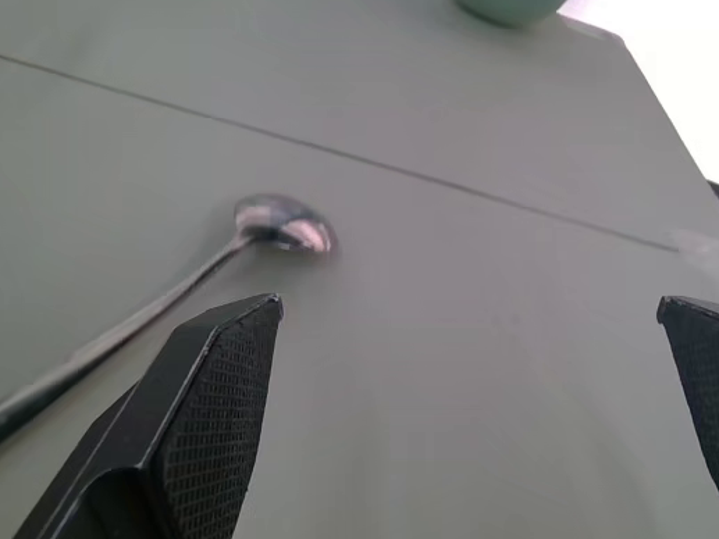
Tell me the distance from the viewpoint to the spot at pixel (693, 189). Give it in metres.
0.420
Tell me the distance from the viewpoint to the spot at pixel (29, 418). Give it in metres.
0.158
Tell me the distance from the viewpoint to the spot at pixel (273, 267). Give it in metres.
0.221
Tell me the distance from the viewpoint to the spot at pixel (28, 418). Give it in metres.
0.158
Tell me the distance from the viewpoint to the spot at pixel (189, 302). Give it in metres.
0.197
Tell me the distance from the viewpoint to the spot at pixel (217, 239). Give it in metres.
0.224
